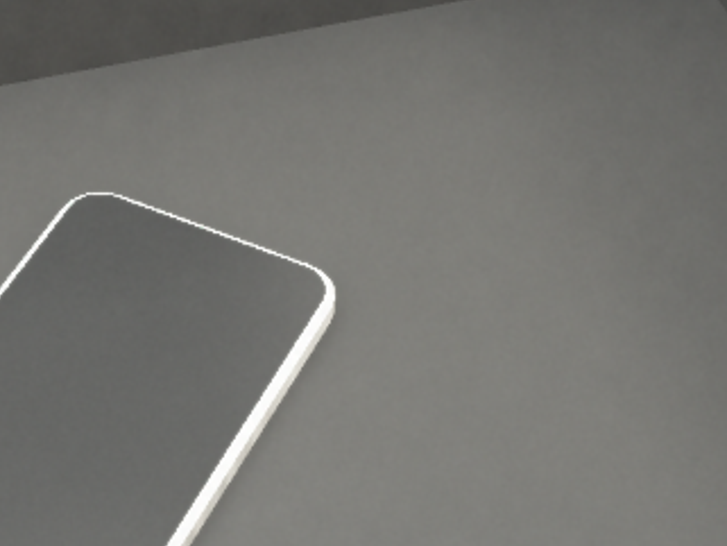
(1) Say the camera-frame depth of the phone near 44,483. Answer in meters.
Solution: About 0.456 m
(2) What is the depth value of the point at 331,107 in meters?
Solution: About 0.553 m
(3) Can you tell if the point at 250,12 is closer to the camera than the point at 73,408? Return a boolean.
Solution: False
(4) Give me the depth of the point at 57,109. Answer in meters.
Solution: About 0.547 m
